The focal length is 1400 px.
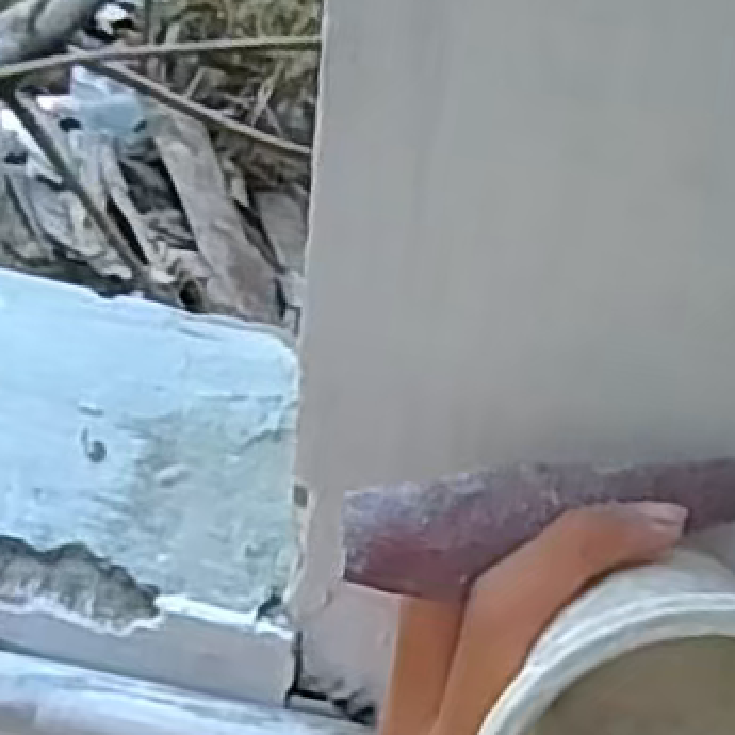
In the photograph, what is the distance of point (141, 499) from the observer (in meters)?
0.46

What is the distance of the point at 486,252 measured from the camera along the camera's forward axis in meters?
0.34

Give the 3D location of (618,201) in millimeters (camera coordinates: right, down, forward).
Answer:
(58, -38, 320)

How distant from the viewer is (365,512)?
0.32m

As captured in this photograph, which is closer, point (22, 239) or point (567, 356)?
point (567, 356)

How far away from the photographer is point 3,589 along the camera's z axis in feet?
1.44

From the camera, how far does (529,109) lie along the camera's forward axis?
312 mm

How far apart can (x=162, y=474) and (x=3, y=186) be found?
1568 millimetres

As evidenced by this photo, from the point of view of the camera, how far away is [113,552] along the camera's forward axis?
0.44 metres

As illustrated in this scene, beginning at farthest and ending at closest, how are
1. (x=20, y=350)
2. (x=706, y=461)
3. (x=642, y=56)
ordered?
(x=20, y=350), (x=706, y=461), (x=642, y=56)

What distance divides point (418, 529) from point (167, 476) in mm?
167

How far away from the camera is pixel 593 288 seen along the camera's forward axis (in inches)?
13.21

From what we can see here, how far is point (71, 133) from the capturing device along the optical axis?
208.7cm

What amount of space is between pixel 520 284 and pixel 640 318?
1.17 inches

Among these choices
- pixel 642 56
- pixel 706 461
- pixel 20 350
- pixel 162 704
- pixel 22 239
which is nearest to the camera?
pixel 642 56

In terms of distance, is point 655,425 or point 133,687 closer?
point 655,425

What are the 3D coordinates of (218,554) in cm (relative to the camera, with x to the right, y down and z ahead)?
(-4.6, 5.7, 43.7)

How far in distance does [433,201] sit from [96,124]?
1919 mm

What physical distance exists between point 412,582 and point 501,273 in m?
0.08

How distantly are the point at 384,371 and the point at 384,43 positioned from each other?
0.292 feet

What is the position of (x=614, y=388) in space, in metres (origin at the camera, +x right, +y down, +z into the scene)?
(0.061, 0.005, 0.348)

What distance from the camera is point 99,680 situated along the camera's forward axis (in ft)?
1.40
